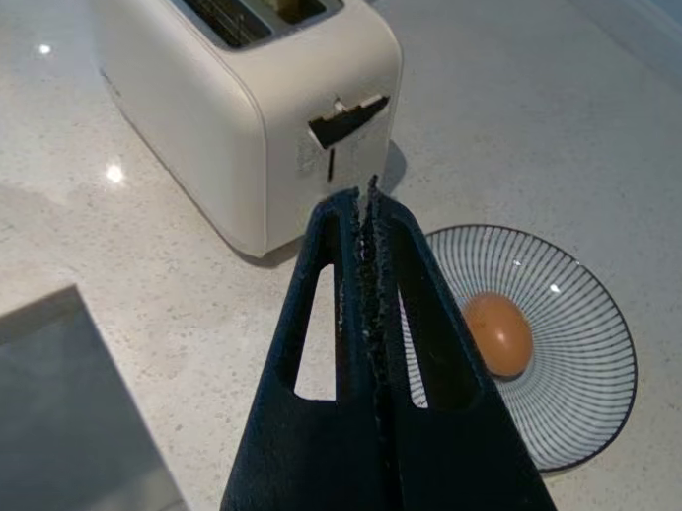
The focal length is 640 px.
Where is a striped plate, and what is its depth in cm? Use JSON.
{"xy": [568, 398], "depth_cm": 43.4}
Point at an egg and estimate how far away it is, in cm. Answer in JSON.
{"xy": [498, 327], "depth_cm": 42.4}
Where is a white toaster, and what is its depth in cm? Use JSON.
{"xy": [253, 95], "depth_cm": 35.1}
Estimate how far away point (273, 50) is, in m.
0.367
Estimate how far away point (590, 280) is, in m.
0.465
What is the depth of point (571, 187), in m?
0.554
